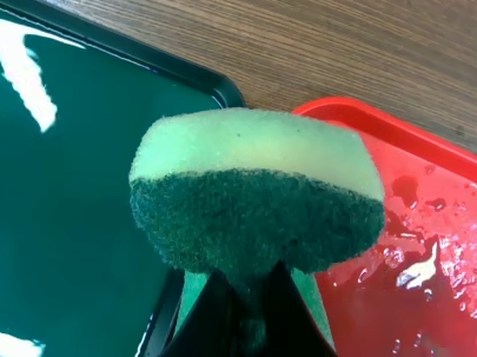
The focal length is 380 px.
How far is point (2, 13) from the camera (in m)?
0.212
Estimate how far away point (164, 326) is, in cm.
23.6
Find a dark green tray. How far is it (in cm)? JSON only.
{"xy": [22, 96], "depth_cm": 21.7}
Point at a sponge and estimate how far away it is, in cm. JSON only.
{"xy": [256, 184], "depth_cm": 7.8}
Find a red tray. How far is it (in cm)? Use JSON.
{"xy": [434, 297], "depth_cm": 27.6}
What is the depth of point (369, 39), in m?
0.262
